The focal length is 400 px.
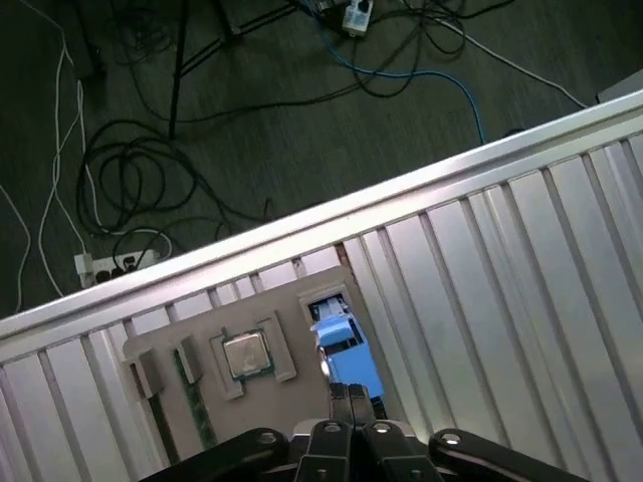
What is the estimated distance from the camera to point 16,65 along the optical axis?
1.216m

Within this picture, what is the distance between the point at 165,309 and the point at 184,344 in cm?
4.5

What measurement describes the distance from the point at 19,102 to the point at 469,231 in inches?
56.55

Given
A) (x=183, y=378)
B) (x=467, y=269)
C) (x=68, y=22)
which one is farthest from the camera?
(x=68, y=22)

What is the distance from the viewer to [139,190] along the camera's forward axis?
120.6 cm

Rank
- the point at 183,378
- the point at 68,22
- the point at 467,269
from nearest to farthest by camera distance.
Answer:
the point at 183,378, the point at 467,269, the point at 68,22

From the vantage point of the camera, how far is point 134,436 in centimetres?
34.7

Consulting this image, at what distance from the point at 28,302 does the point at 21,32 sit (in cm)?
83.3

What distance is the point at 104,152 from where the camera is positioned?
1209 millimetres

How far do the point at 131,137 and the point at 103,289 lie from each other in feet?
3.328

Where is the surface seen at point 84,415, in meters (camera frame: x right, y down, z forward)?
(-0.209, 0.149, 0.347)

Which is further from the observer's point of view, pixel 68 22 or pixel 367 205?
pixel 68 22

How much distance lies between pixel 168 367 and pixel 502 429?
0.301 meters

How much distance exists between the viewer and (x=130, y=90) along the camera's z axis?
121.0cm

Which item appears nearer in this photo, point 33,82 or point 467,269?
point 467,269

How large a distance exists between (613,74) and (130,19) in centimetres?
150.6

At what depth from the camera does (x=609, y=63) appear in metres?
1.221

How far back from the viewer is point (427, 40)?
3.992ft

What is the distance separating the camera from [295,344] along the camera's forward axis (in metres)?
0.342

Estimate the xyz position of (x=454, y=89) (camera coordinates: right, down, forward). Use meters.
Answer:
(0.409, -0.482, 1.215)

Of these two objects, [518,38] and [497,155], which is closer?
[497,155]

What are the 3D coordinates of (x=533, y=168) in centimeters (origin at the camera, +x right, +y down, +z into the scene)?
(19.2, -7.1, 35.7)

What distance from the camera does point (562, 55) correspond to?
4.004ft
